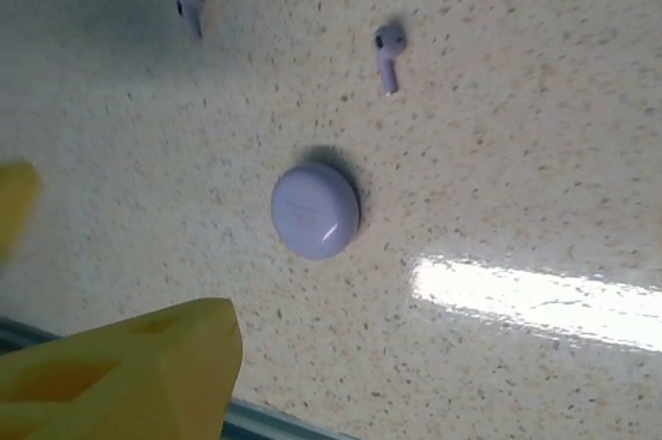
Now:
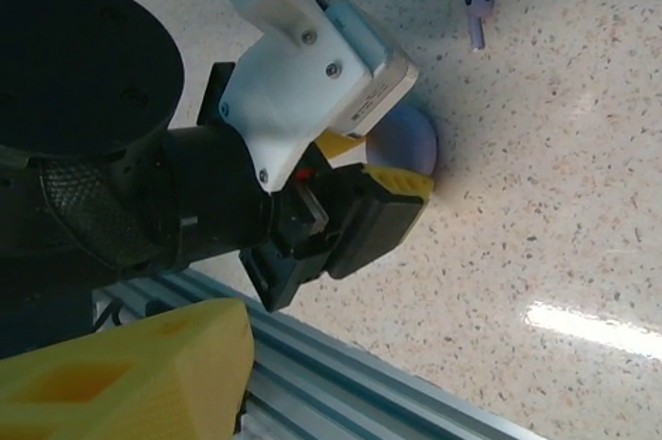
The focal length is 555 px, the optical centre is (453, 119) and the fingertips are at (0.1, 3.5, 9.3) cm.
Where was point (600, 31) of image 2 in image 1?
[527, 80]
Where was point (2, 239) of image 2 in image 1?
out of view
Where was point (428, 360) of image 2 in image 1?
[354, 416]
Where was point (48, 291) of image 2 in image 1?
out of view
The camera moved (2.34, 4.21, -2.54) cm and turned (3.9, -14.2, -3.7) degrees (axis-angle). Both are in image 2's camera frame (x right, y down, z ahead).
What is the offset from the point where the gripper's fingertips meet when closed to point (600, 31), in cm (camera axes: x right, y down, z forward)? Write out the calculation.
Match in image 1: (527, 80)
Lens distortion: small
Corrected for the turn = (527, 80) rotated by (-3.9, 14.2, 3.7) degrees = (676, 126)
Shift in y = 126 - 31 = 95 px
Pixels from centre = 126 - 119 = 7 px
Depth = (focal length × move down - pixels from centre × move ahead) / shift = (555 × 4.21 - 7 × (-2.54)) / 95 = (2336.55 - (-17.78)) / 95 = 2354.33 / 95 = 24.8 cm
Right of the camera = (x - centre x) × depth / focal length = (600 - 453) × 24.8 / 555 = 6.6 cm
Down from the camera = (y - centre y) × depth / focal length = (31 - 119) × 24.8 / 555 = -3.9 cm
From the fingertips = (right, down, depth) - fingertips = (6.6, -3.9, 24.8) - (0.1, 3.5, 9.3) = (6.5, -7.4, 15.5) cm
If I closed now, would that point be between the fingertips? no
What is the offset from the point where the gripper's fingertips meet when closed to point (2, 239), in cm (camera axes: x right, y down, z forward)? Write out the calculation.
Match in image 1: out of view, so can't triangulate
Depth ≈ 15.9 cm
Right of the camera ≈ -13.1 cm
Down from the camera ≈ 3.5 cm
From the fingertips = (right, down, depth) - fingertips = (-13.1, 3.5, 15.9) - (0.1, 3.5, 9.3) = (-13.2, 0.0, 6.6) cm
If I closed now, would that point be between the fingertips? no
